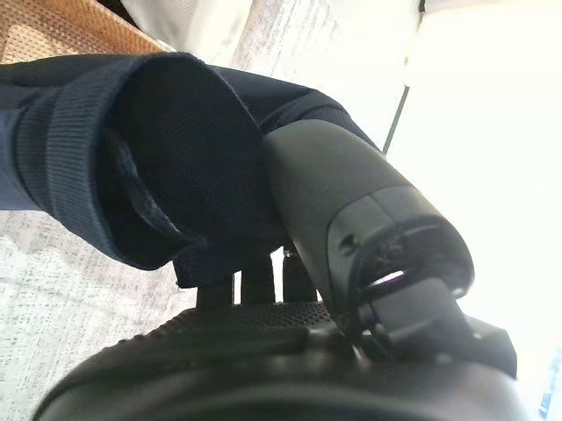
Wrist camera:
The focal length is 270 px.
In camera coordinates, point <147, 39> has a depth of 47.9 cm.
